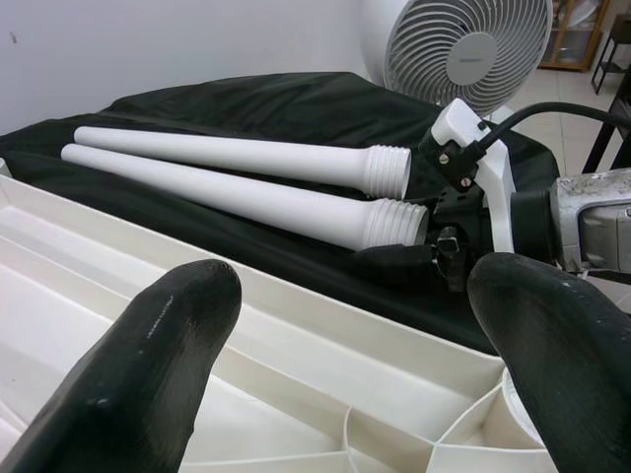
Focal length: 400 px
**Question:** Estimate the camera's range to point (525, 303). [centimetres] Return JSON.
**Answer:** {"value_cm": 7.9}

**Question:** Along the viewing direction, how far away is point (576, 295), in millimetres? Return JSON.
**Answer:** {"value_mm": 70}

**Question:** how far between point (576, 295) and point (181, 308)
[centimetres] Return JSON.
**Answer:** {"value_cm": 7.1}

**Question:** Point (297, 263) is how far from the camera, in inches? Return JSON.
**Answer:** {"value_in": 11.6}

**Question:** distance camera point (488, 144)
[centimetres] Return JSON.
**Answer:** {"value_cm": 21.6}

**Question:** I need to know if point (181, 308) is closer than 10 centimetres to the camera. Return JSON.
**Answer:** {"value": true}

